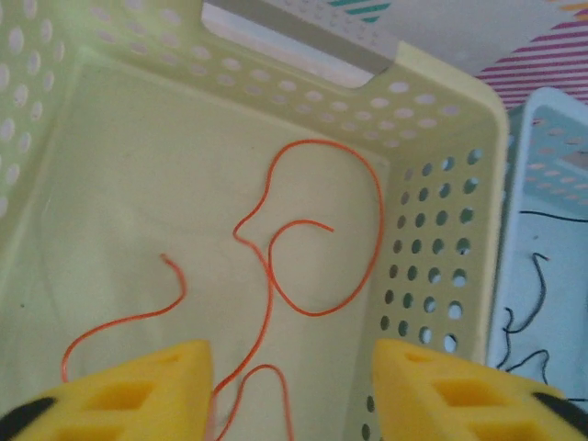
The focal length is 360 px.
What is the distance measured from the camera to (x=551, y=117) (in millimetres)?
179

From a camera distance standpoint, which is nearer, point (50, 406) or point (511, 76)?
point (50, 406)

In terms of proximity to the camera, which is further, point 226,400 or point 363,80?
point 226,400

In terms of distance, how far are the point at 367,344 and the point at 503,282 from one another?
0.086 m

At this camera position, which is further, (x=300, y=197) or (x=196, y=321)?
(x=300, y=197)

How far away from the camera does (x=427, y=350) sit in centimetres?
8.1

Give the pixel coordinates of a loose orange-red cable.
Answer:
(270,292)

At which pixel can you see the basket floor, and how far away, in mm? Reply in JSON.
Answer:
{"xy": [119, 184], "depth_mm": 182}

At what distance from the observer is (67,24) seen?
149 mm

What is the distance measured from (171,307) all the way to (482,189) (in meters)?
0.162

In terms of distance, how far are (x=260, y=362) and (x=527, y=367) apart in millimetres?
199

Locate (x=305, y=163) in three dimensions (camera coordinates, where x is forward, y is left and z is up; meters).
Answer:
(0.215, -0.010, 0.034)

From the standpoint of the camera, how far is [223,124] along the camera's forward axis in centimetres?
20.1

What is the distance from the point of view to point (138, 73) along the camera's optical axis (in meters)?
0.188

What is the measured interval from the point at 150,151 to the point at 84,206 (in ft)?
0.139

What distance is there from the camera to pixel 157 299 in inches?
7.23

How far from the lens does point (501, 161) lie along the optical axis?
16.2cm

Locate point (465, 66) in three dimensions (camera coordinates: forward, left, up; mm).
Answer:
(252, -125, 109)

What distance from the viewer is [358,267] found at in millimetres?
220
